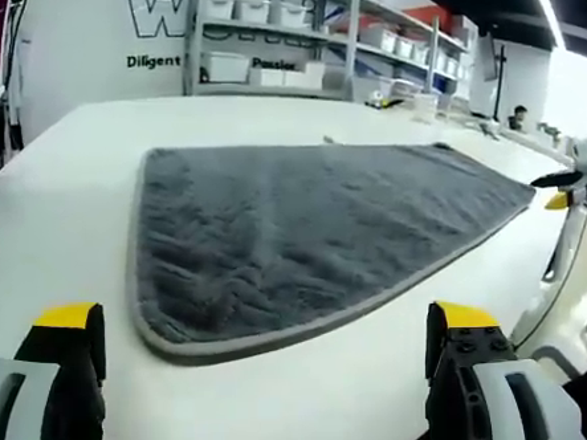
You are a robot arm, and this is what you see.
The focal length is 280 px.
At what distance from the camera does the spot at (74, 89) appear in cm? Answer in JSON. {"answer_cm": 175.7}
The spot at (224, 239) vs the spot at (388, 158), which is nearer the lens? Answer in JSON. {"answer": "spot at (224, 239)"}
Where along the depth axis is the spot at (378, 9), counting from the camera in cm? Answer in JSON. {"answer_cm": 252.6}
Now find how far the spot at (119, 58) is from the spot at (202, 290). Answer in cm. Answer in JSON. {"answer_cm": 274.8}
Does the spot at (119, 58) appear deeper in the image than the spot at (463, 243)? Answer in JSON. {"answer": true}
Is the spot at (202, 290) less than 9 cm away from where the picture was taken? Answer in JSON. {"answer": false}
How far apart are the spot at (74, 89) and the spot at (388, 158) in real space, point to point in cm? Answer in JSON. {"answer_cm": 269.3}
Q: distance between the spot at (224, 239) and the spot at (463, 243) in cm? Answer in JSON. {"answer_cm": 24.5}
